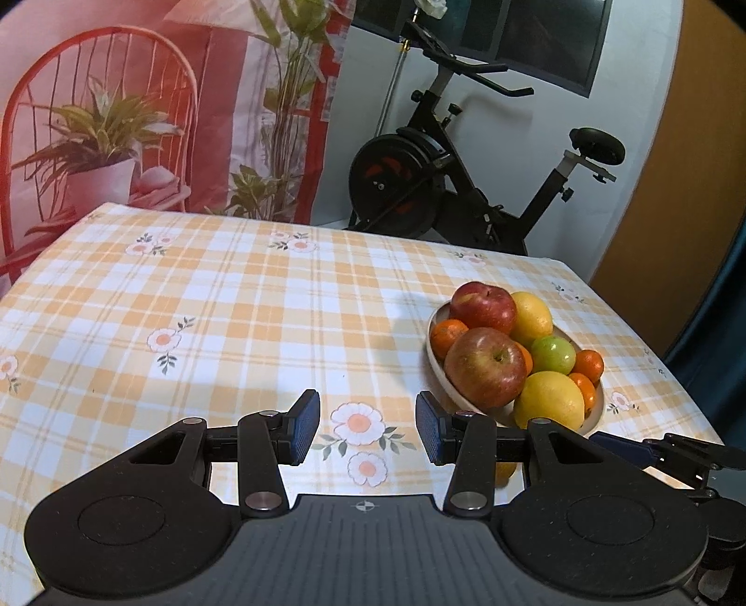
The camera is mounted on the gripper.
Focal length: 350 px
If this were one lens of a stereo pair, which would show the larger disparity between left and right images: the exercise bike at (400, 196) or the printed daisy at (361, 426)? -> the printed daisy
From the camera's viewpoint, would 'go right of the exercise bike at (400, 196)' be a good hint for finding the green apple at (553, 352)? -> yes
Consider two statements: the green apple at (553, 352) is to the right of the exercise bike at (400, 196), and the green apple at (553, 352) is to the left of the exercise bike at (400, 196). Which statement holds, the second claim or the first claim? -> the first claim
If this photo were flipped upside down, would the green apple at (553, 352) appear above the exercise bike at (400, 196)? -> yes
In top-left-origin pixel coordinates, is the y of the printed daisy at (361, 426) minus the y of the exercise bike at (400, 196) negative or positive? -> positive
